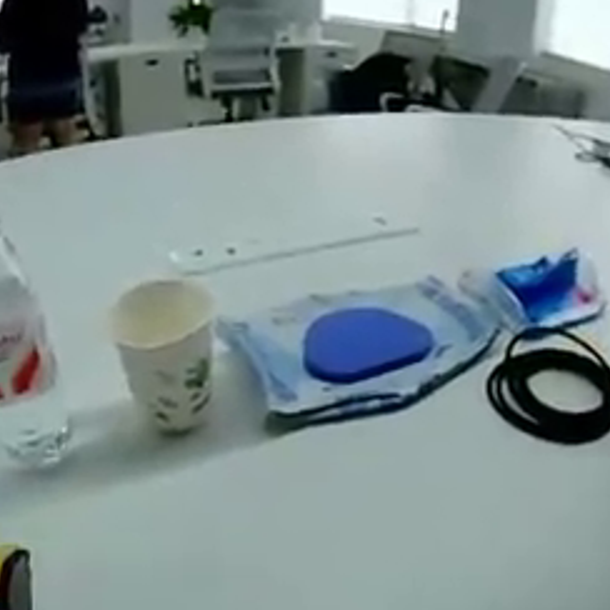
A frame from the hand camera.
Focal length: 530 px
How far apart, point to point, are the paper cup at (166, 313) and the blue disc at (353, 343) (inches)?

approx. 5.7 inches

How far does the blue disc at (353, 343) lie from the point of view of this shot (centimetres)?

approx. 40.6 centimetres

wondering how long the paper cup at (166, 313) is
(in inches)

approx. 3.8 inches

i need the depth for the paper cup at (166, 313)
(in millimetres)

approx. 338 millimetres

